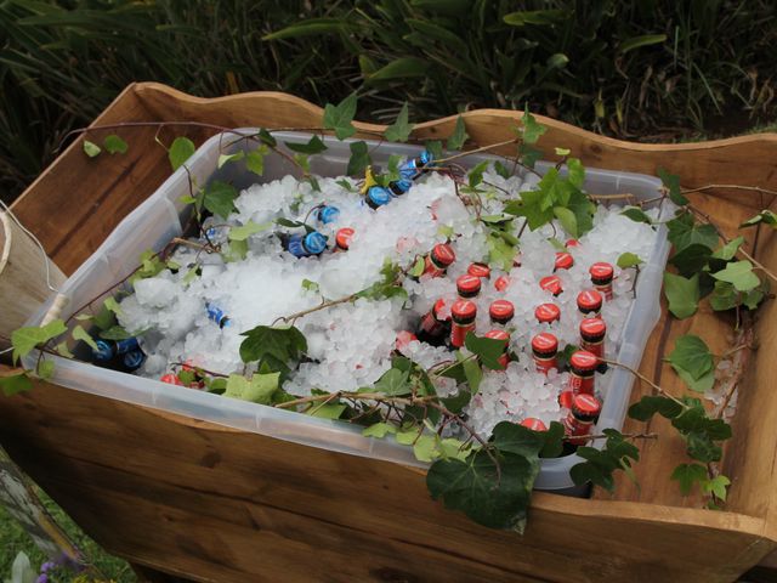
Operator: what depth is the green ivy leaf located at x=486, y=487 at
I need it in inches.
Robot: 46.1 in.
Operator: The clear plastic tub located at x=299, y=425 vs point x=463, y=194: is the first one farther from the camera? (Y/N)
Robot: N.
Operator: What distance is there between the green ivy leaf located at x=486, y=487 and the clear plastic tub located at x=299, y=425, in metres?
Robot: 0.207 m.
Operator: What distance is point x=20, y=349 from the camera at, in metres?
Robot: 1.331 m.
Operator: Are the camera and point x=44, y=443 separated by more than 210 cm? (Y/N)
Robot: N.
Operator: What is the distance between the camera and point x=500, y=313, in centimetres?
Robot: 130.3 cm.
